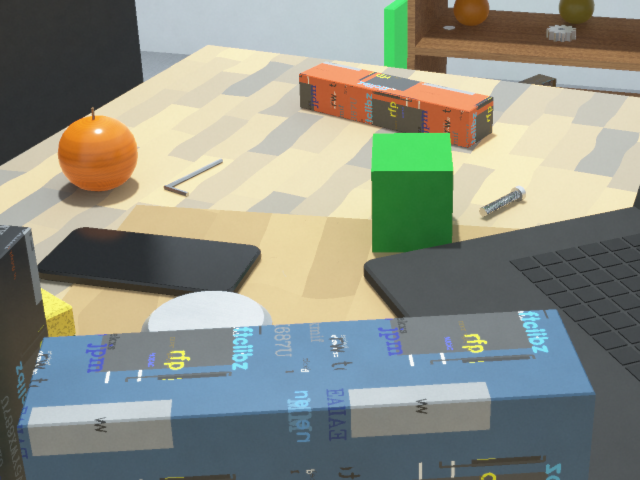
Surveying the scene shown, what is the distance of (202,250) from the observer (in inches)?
35.53

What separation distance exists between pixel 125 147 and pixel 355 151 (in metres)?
0.22

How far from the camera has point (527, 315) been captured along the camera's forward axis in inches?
20.20

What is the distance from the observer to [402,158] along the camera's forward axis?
2.940ft

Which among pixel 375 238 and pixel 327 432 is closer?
pixel 327 432

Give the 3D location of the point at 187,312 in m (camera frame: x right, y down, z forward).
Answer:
(-0.067, 0.037, 0.598)

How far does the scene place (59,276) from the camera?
34.58 inches

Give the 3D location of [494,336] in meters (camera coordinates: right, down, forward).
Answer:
(0.074, 0.041, 0.499)

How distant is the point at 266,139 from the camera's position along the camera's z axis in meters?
1.12

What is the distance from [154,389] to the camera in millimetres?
472

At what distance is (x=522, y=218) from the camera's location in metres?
0.95

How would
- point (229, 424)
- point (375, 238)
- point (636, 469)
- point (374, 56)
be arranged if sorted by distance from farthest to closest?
point (374, 56) → point (375, 238) → point (636, 469) → point (229, 424)

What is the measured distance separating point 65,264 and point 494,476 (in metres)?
0.50

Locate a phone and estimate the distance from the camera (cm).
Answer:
[149,262], 88.8 cm

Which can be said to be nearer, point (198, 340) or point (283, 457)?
point (283, 457)

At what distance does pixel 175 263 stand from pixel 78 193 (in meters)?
0.18

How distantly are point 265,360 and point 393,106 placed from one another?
0.66 m

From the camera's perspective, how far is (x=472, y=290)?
32.57 inches

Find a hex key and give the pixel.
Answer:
(188, 177)
